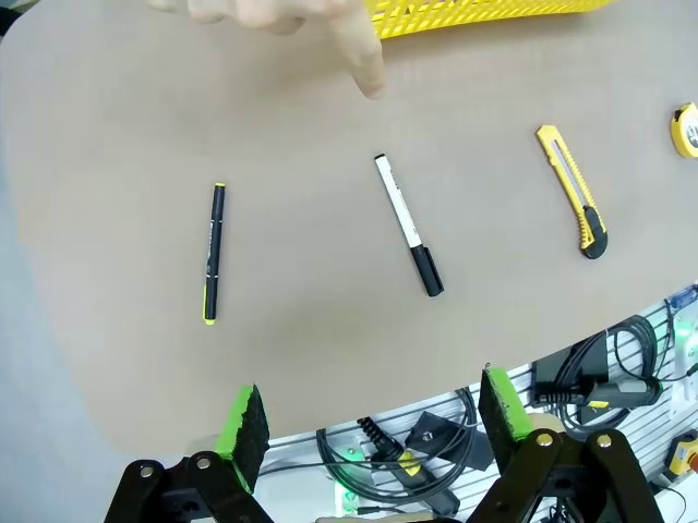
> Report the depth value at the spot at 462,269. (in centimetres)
About 36.3 cm from the camera.
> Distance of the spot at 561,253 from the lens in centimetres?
Looks like 36.1 cm.
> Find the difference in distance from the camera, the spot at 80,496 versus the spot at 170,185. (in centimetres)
Around 63.9 cm deeper.
